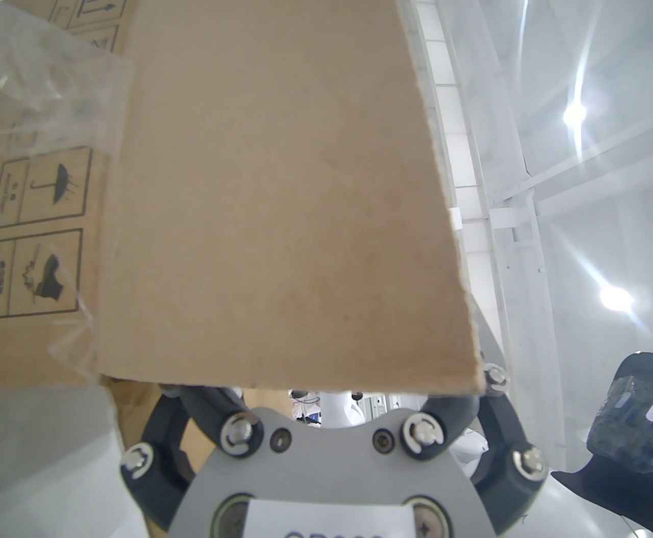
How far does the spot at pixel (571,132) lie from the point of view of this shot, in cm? I'd say 346.3 cm.
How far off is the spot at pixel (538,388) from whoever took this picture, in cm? Roughly 429.3 cm from the viewpoint.
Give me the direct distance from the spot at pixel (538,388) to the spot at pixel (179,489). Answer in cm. My estimate is 613.0 cm.
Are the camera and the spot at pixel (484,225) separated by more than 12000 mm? no
